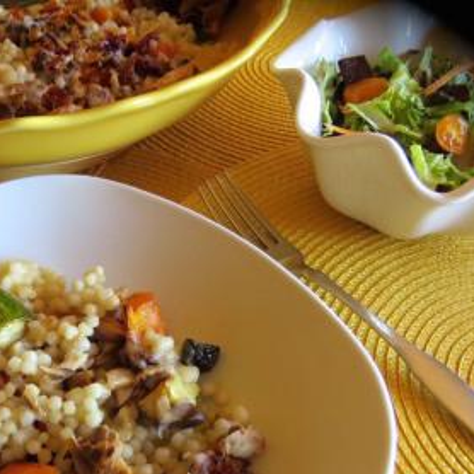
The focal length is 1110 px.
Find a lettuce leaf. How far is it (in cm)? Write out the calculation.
Pixel: (393, 108)
Edges: (355, 130), (416, 82)
Apparent span = √((416 − 355)² + (130 − 82)²) = 78 px
Real span ≈ 3.7 cm
Depth = focal length × real span ÷ apparent span = 1110 × 3.7 ÷ 78 = 52.7 cm
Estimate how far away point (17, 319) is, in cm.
43.7
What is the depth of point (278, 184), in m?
0.543
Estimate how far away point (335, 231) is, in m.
0.515
